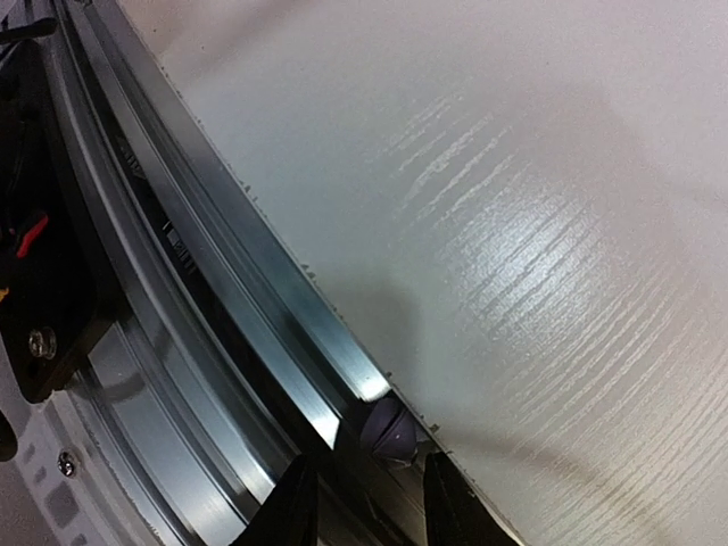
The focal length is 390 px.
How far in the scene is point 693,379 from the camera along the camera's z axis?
0.075 meters

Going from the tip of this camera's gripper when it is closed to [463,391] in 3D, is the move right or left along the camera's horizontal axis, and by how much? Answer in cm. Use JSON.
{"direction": "right", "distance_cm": 2.2}

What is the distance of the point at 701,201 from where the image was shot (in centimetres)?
7.9

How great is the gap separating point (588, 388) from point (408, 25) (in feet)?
0.368

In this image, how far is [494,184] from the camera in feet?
0.298

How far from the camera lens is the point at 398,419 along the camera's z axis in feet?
0.295

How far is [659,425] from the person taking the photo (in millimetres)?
76

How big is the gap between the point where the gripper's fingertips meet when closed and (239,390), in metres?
0.042

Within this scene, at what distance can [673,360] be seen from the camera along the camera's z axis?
0.077 meters

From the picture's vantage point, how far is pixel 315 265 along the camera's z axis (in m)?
0.097

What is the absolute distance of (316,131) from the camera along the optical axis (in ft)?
0.333

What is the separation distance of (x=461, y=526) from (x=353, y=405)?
0.042m

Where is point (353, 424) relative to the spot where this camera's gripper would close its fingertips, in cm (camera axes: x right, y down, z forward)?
(-0.4, -1.4, 0.0)

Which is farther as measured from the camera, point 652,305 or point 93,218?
point 93,218

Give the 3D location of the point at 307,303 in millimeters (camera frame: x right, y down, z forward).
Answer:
(-15, 8, 99)

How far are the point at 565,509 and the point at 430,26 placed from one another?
0.459 feet

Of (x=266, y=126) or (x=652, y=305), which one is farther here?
(x=266, y=126)

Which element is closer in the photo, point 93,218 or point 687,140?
point 687,140

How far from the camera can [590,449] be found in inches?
3.12

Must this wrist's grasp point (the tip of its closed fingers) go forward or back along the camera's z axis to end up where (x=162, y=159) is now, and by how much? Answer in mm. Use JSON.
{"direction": "forward", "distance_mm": 27}

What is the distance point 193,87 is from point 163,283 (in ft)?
0.218

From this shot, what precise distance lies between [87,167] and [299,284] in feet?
0.333

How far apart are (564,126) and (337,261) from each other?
0.070 metres

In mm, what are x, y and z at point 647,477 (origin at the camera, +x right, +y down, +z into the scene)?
(76, 55, 75)

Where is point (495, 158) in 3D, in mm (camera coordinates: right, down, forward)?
(33, -29, 92)
